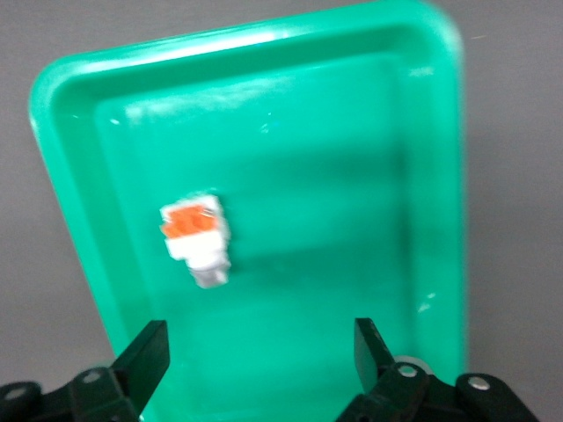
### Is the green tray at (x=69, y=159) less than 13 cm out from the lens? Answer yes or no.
No

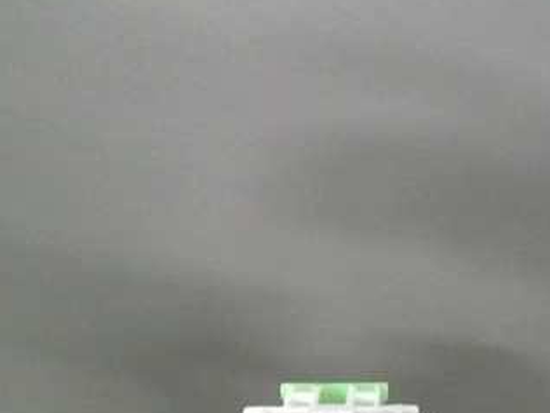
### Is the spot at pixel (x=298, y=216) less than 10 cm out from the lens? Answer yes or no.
No

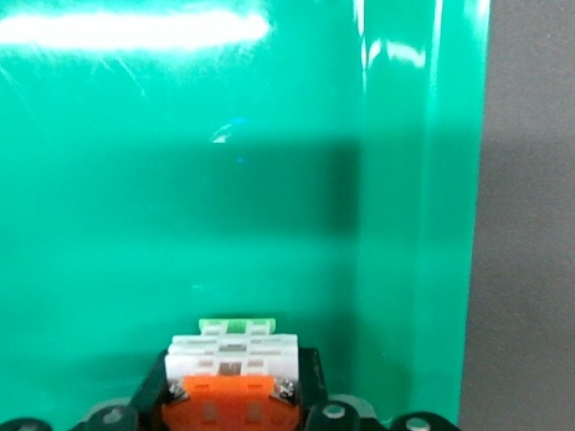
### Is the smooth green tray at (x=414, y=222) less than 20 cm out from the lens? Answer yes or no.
Yes

